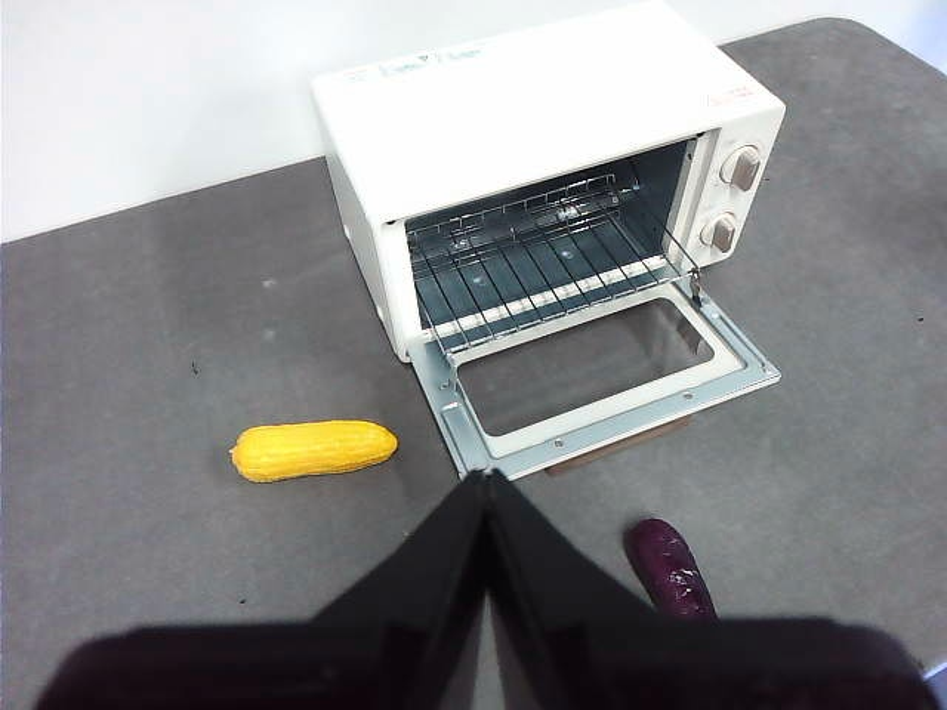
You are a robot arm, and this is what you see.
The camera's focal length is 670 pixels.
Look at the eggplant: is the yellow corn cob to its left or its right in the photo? Left.
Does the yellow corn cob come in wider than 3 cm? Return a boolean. True
